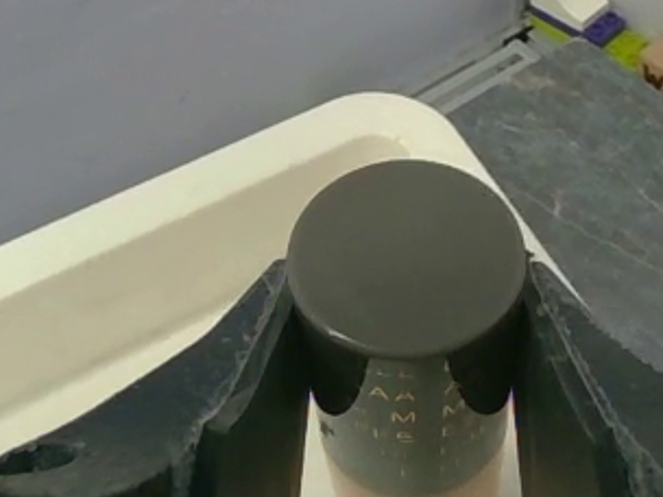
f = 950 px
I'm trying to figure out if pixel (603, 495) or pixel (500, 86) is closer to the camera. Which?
Pixel (603, 495).
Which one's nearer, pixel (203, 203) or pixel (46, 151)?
Pixel (203, 203).
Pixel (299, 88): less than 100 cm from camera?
Yep.
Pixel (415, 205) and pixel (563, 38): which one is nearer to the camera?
Pixel (415, 205).
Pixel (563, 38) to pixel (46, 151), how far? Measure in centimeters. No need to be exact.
About 36 cm.
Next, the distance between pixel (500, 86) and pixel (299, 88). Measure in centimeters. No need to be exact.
About 14 cm.
